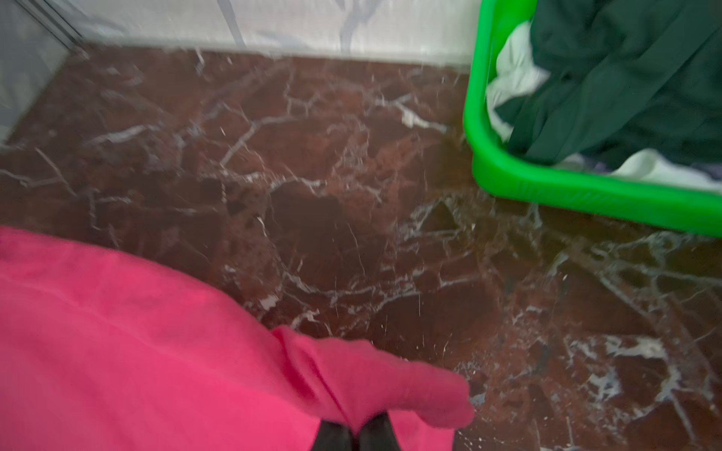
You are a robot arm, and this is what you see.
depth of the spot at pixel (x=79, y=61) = 479 millimeters.
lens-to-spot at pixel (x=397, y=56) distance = 418 millimeters.
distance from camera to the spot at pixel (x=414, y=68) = 386 millimeters.
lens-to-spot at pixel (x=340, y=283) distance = 292 millimeters.
